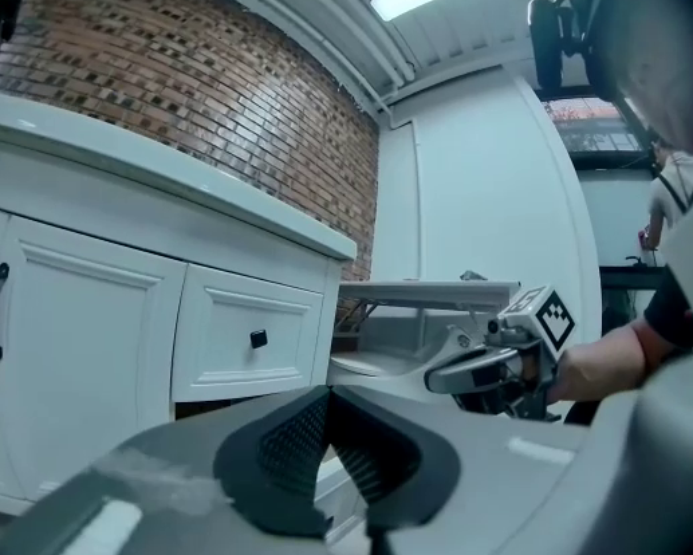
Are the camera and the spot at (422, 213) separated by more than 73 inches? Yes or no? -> No
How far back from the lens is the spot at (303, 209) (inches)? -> 38.8 inches
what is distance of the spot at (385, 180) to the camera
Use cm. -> 150.1 centimetres
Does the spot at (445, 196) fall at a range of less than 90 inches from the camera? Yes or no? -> Yes
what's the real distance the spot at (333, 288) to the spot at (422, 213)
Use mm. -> 1047 millimetres
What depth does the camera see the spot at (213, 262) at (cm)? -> 28.1 centimetres
